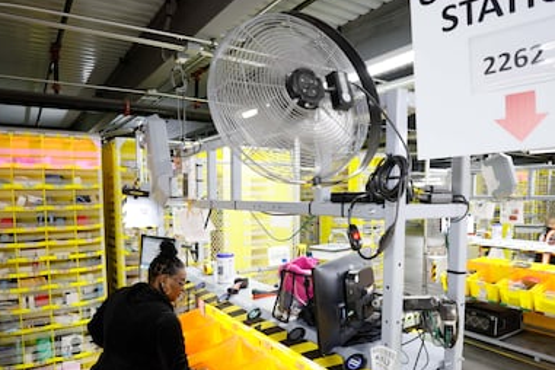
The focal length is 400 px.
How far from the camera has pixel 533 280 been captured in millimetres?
5504

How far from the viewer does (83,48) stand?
4236 mm

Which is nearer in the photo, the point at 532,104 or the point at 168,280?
the point at 532,104

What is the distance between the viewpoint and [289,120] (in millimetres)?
1368

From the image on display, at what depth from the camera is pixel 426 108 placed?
1236mm

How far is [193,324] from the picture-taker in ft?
10.5

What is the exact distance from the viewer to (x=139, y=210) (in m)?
3.15

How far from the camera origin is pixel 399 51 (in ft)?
9.98

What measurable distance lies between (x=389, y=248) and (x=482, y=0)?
0.74 metres

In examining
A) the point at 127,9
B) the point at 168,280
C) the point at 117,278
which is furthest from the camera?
the point at 117,278

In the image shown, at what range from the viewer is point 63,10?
330cm

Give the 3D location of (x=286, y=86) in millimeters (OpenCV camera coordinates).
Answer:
(30, -315, 1332)

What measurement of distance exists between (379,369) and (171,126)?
22.5 feet

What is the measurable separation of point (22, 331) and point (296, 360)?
3181 millimetres

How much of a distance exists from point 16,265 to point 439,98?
428 centimetres

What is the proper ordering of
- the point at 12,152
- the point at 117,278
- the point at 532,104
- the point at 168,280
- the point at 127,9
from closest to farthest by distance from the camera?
the point at 532,104 → the point at 168,280 → the point at 127,9 → the point at 12,152 → the point at 117,278

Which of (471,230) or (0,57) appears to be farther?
(471,230)

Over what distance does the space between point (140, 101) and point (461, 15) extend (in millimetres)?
4675

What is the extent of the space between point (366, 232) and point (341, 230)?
54cm

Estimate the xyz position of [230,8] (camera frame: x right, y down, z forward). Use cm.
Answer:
(-27, -103, 247)

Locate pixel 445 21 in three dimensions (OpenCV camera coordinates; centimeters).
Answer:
(50, -48, 123)

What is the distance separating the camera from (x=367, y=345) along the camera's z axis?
177 cm

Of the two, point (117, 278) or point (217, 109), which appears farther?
point (117, 278)
